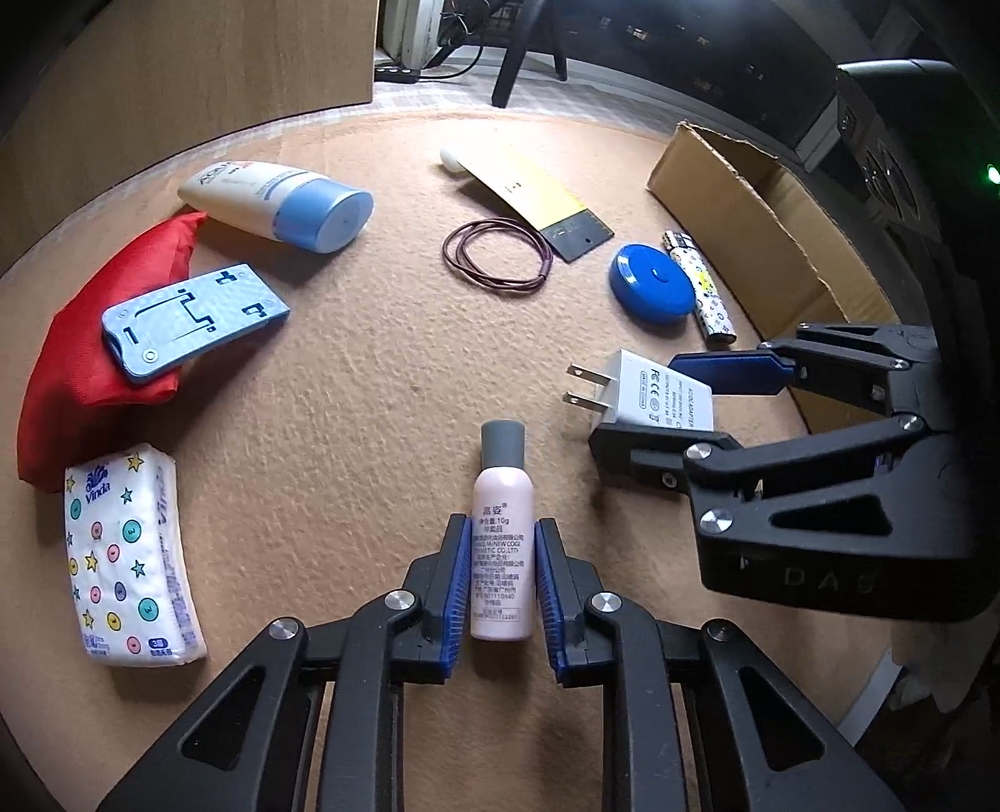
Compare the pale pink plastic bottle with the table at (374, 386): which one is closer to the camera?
The pale pink plastic bottle
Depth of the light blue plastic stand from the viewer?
About 0.099 m
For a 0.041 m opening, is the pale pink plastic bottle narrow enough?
Yes
